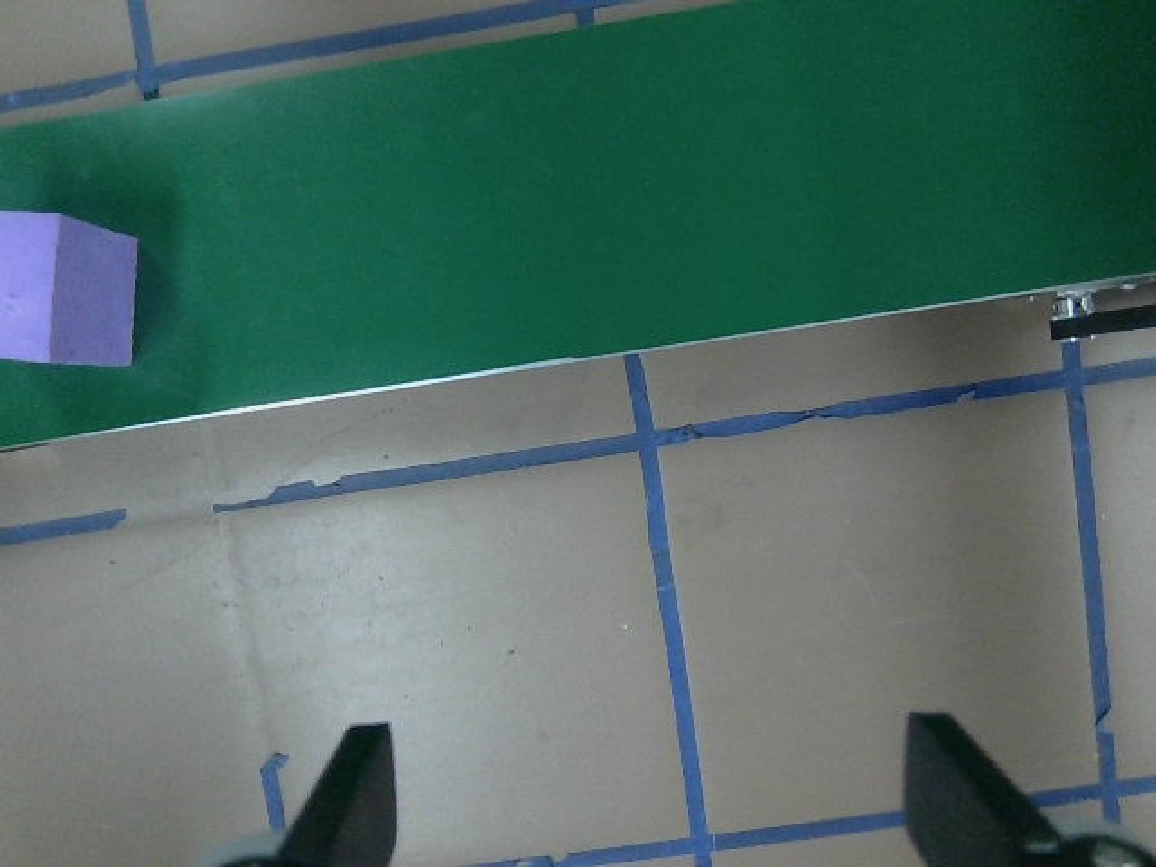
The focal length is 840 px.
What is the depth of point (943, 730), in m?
0.14
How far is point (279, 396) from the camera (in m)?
0.40
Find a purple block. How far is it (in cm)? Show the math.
Position in the image: (65, 270)
Endpoints: (62, 361), (69, 217)
Span in pixels = √((69 − 62)² + (361 − 217)²) = 144 px
Actual span ≈ 6.3 cm
Distance from the camera = focal length × actual span / span in pixels = 840 × 6.3 / 144 = 36.8 cm
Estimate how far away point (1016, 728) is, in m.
0.48
